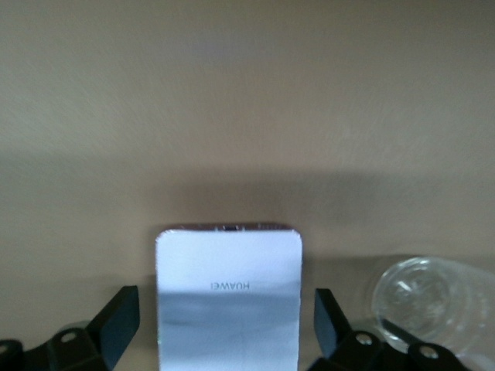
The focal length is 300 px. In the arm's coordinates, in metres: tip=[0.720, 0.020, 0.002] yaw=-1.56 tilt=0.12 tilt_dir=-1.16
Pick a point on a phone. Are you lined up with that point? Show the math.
Phone: at (229, 277)
Going straight down, the gripper lands at: (229, 295)
Gap right in the image ≈ 0.000 m
Gap up in the image ≈ 0.013 m
Image right, in the arm's axes = (cos(yaw), sin(yaw)) = (cos(-1.56), sin(-1.56)) = (0.011, -1.000)
Image up, in the arm's axes = (-sin(yaw), cos(yaw)) = (1.000, 0.011)
Move = gap right * image right + gap up * image up = 0.000 * (0.011, -1.000) + 0.013 * (1.000, 0.011) = (0.013, 0.000) m
Goal = tip + move = (0.720, 0.020) + (0.013, 0.000) = (0.733, 0.020) m
Length of the move = sqrt(0.013^2 + 0.000^2) = 0.013 m
Lined up (within 0.02 m)? 0.013 < 0.02, so yes
